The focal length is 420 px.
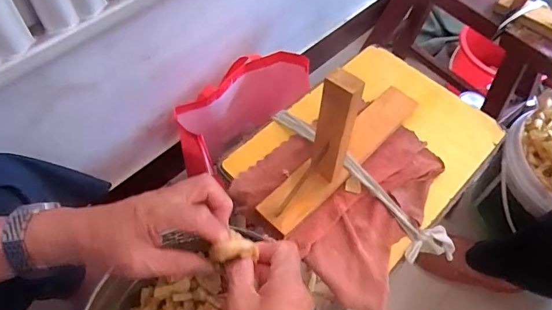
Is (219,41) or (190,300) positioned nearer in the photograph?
(190,300)

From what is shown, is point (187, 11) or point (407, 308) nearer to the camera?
point (187, 11)

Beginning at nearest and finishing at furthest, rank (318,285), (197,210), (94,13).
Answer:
(197,210) → (94,13) → (318,285)

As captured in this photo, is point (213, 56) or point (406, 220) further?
point (213, 56)

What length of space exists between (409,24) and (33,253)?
905 millimetres

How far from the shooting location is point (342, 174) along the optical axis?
50.3 centimetres

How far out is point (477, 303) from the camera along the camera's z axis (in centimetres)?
96.1

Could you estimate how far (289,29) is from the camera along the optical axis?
38.86 inches

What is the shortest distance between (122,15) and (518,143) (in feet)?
2.339

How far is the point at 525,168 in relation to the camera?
2.522 feet

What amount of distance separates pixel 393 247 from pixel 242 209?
177 millimetres

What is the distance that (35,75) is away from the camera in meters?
0.523

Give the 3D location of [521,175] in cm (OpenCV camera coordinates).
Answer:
(44.4, 3.6, 77.5)

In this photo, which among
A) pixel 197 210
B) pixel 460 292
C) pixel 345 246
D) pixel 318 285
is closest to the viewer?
pixel 197 210

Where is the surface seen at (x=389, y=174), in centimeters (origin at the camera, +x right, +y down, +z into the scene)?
(13.9, 2.3, 52.1)

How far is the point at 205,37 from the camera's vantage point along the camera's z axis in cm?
75.8

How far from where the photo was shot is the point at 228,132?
36.85 inches

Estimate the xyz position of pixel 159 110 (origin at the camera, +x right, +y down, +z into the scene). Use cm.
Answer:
(-22.2, -8.5, 79.6)

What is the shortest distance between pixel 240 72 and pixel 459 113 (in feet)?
1.323

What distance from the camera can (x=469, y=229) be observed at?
960 mm

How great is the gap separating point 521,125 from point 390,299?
50.3cm

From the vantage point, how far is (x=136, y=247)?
0.351 metres

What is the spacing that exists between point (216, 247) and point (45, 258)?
144 mm
